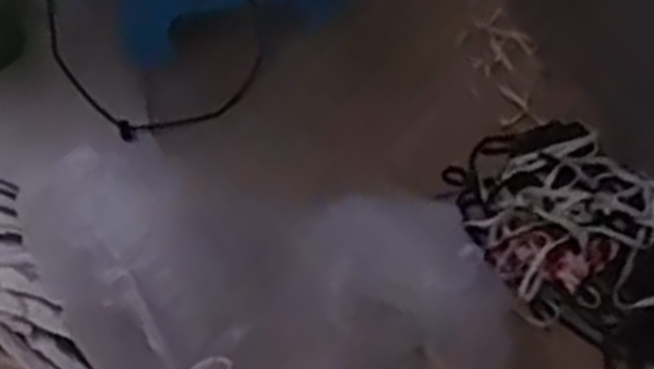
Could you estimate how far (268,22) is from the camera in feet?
4.889

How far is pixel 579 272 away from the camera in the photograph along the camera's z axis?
3.757 feet

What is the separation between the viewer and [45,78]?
1.612 meters

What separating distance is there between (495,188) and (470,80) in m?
0.227

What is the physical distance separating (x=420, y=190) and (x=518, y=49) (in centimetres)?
25.3

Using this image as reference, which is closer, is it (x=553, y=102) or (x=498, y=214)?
(x=498, y=214)

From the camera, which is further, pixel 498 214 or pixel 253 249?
pixel 498 214

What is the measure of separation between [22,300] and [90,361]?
0.400 feet

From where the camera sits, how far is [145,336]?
882 millimetres

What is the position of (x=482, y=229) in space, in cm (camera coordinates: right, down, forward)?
(18.6, 5.4, 121.9)

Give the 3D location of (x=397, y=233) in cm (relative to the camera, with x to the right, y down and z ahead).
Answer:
(7.2, 5.0, 103.6)

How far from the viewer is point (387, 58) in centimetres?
145.0

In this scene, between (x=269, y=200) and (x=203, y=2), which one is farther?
(x=269, y=200)

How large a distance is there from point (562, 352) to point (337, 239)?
266 millimetres

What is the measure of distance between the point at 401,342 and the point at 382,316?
32 mm

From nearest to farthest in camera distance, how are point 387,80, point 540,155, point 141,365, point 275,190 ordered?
point 141,365 < point 540,155 < point 387,80 < point 275,190

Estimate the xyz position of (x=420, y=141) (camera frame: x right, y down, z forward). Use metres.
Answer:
(0.138, -0.064, 1.507)

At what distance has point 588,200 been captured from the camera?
124.2cm

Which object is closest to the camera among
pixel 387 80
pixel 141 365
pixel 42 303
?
pixel 141 365

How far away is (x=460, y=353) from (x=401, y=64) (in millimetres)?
552

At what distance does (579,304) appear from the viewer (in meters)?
1.126

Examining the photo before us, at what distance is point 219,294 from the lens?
1.017m

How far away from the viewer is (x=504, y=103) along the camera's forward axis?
4.619 feet
